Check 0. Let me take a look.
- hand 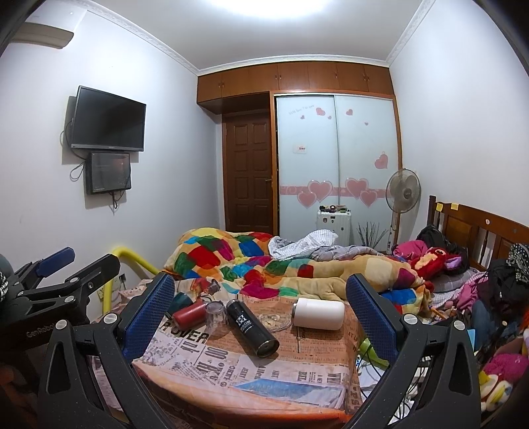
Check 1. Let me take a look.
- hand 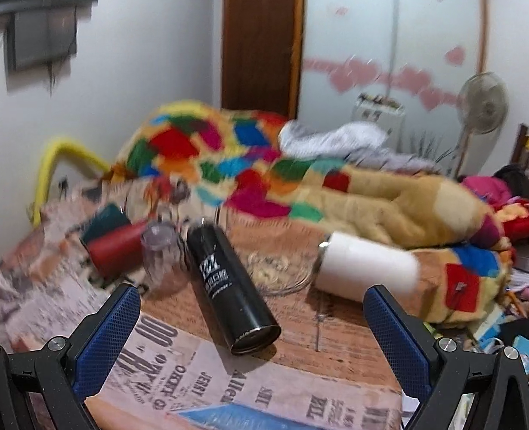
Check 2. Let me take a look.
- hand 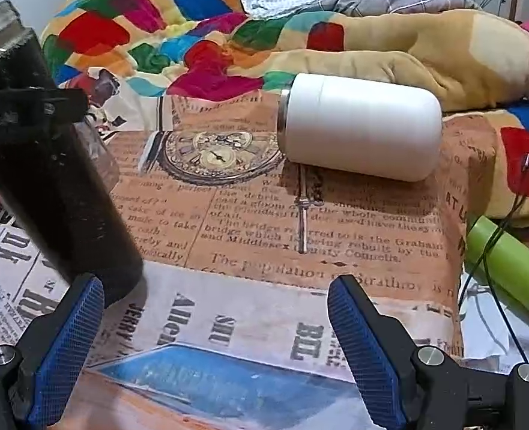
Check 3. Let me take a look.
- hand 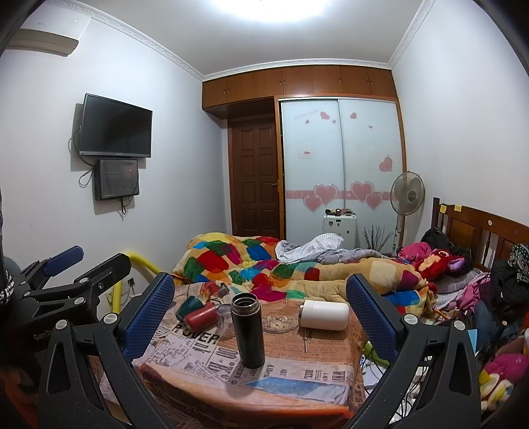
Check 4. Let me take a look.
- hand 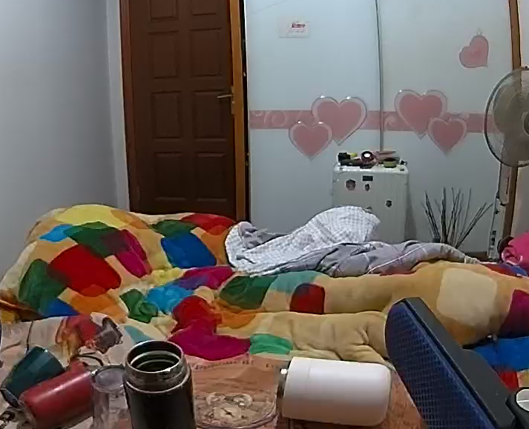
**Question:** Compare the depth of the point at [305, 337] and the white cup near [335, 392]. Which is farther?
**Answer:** My answer is the point at [305, 337].

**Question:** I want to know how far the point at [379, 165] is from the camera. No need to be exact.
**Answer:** Approximately 2.1 metres.

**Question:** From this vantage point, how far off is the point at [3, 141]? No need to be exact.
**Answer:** The depth is 1.9 metres.

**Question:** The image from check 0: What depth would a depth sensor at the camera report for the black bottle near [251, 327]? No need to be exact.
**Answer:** Around 0.5 metres.

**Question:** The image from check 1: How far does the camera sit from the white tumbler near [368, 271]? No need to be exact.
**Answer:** Around 0.3 metres.

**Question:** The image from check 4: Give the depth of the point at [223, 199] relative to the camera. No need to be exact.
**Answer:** 3.2 metres or so.

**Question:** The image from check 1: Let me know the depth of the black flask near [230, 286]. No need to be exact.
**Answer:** Estimated at 0.3 metres.

